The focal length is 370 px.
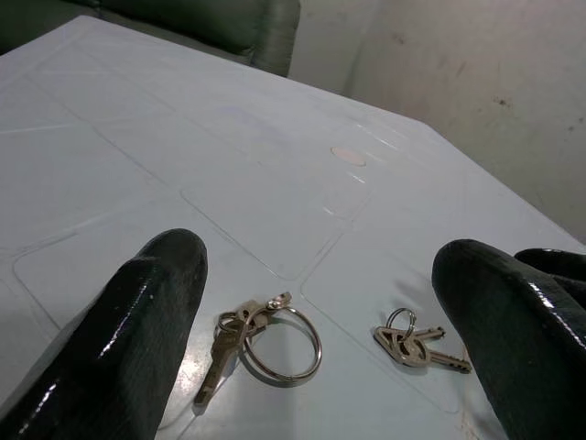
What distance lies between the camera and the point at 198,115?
1.363 ft

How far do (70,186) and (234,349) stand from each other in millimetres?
148

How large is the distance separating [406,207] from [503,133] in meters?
0.753

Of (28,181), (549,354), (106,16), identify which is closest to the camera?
(549,354)

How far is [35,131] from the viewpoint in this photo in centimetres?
26.3

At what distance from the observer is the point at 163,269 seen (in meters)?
0.074

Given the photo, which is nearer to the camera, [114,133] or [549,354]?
[549,354]

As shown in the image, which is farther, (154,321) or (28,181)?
(28,181)

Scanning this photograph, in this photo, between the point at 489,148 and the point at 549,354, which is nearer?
the point at 549,354

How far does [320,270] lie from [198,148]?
0.176m

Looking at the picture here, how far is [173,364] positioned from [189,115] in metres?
0.366

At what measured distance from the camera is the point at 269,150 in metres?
0.398

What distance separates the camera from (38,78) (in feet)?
1.129

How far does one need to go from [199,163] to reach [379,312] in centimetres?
19.0

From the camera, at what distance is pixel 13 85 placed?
0.311 meters

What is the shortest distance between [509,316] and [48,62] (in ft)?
1.567

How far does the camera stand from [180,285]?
80mm

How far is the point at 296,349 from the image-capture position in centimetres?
17.7

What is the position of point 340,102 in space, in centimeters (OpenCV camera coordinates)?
(8.4, -24.5, 79.0)

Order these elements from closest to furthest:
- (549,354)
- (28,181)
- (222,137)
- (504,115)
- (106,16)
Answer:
(549,354), (28,181), (222,137), (504,115), (106,16)

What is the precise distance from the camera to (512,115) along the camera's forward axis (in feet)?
3.171

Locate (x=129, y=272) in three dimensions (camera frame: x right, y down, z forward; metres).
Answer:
(-0.033, 0.011, 0.071)

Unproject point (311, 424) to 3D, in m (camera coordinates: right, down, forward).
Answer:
(0.004, 0.083, 0.147)
